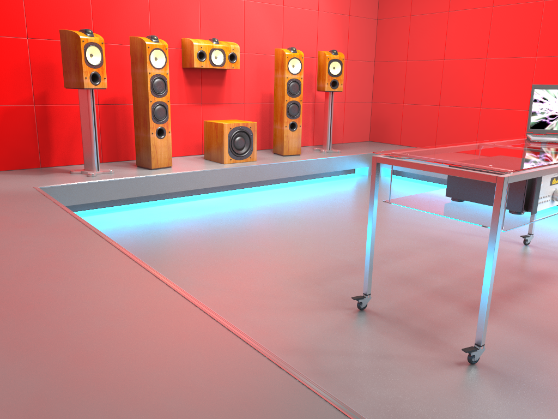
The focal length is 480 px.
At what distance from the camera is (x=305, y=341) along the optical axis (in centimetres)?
185

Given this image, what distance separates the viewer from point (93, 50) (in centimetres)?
350

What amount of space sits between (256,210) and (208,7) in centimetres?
214

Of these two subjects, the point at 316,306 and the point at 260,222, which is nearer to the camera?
the point at 316,306

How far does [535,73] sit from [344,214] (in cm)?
256

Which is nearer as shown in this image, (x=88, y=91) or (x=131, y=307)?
(x=131, y=307)

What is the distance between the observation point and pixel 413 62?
223 inches

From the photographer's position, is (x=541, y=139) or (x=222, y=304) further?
(x=541, y=139)

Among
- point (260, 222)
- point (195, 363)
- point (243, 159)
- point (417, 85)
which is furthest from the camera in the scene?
point (417, 85)

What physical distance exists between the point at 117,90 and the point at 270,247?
225 centimetres

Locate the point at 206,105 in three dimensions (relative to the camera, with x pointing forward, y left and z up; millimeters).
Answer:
(4761, 711, 1028)

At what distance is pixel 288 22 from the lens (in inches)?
203

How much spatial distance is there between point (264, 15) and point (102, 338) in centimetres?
432

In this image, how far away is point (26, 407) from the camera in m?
1.06

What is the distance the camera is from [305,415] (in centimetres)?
105

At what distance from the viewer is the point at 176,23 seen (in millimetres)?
4399

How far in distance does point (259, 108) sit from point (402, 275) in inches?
123

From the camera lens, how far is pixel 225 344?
1331 mm

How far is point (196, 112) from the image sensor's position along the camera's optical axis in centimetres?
471

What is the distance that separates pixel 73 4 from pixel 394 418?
12.6ft

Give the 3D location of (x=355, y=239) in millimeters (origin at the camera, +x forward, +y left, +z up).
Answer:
(3091, -490, -190)

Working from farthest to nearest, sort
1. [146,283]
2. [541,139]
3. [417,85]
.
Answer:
[417,85]
[541,139]
[146,283]

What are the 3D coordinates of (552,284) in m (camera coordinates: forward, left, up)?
(2.43, -1.38, -0.38)
